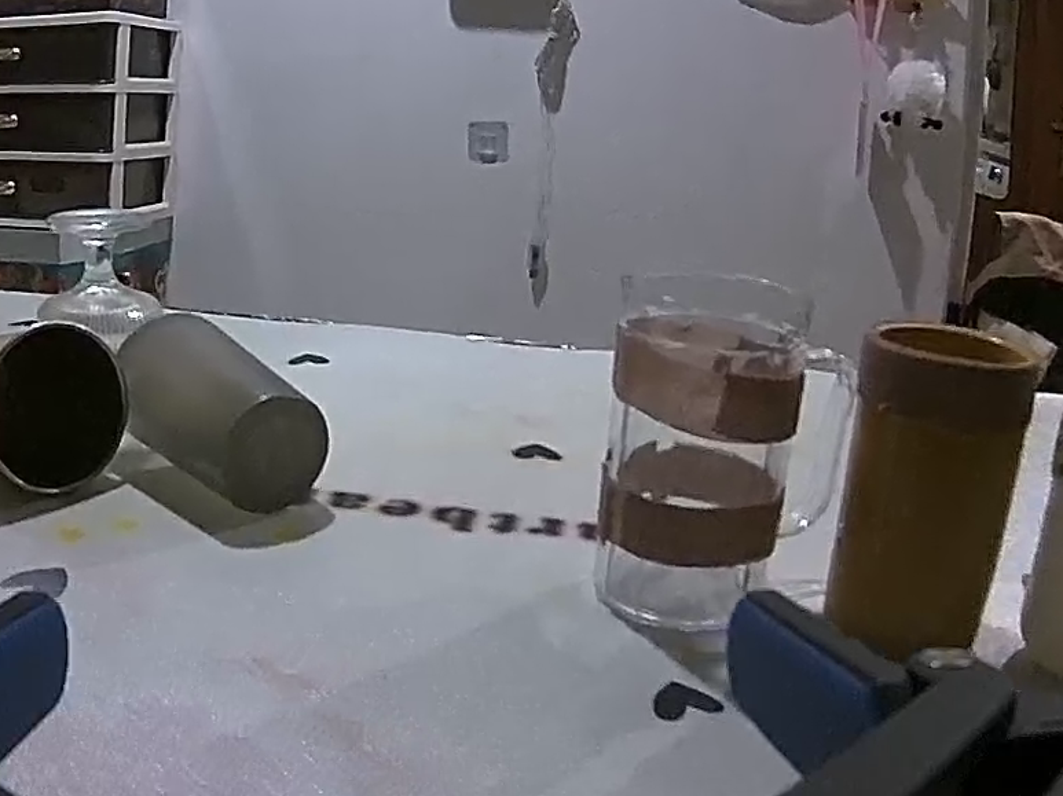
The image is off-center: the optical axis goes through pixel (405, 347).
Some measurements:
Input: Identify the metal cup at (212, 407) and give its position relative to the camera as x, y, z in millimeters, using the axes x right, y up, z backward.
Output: (-88, -27, -458)
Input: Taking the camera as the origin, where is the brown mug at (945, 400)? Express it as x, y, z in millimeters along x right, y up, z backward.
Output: (188, -19, -321)
